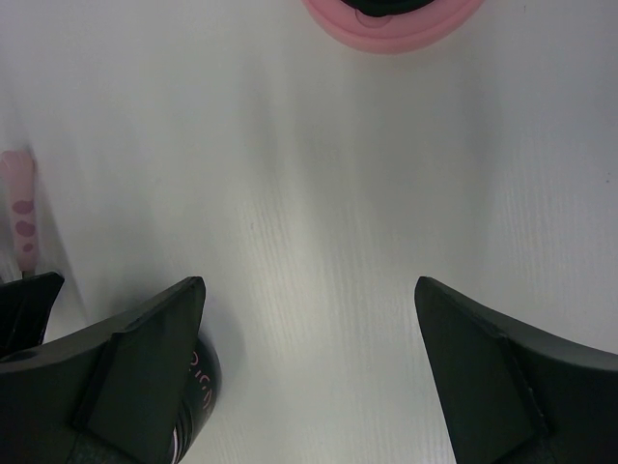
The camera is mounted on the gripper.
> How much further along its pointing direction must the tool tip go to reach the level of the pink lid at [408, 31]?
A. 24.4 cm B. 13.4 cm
B. 13.4 cm
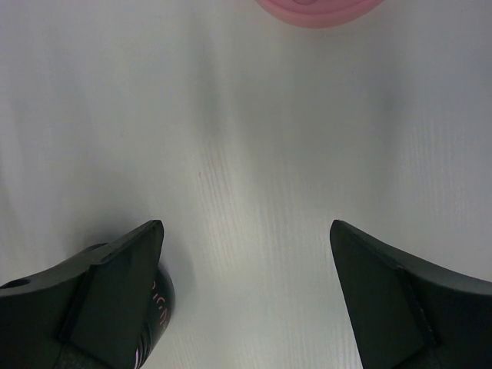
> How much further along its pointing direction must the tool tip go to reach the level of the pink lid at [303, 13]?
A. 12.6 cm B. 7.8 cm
A. 12.6 cm
